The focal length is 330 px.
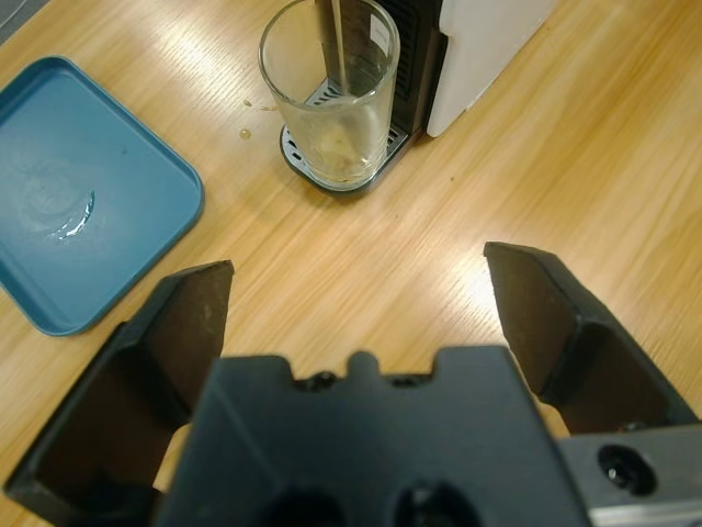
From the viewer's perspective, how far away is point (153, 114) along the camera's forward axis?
0.287 m

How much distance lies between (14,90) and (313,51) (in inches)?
11.90

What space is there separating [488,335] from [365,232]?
123 millimetres

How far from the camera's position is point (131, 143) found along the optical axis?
28.0 centimetres

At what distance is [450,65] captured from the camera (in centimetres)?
19.5

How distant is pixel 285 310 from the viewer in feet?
0.825

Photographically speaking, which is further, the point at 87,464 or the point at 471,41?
the point at 471,41

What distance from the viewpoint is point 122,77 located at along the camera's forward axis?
0.970ft

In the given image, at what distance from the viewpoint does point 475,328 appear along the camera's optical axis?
0.244 meters

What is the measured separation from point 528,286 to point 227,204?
0.801ft

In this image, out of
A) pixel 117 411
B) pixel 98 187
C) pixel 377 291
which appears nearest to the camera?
pixel 117 411

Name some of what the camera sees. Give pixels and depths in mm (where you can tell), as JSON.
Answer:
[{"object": "blue tray", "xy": [77, 198], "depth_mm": 272}, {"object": "clear glass tumbler", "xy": [330, 92]}, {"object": "fine stream", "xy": [340, 49], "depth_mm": 205}]

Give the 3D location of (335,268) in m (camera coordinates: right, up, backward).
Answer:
(-0.018, 0.013, -0.256)

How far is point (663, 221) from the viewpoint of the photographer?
0.254 meters

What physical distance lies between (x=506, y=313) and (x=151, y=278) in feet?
0.859

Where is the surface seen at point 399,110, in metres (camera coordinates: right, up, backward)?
(0.030, 0.125, -0.234)

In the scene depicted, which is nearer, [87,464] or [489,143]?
[87,464]

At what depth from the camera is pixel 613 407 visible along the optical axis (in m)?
0.070
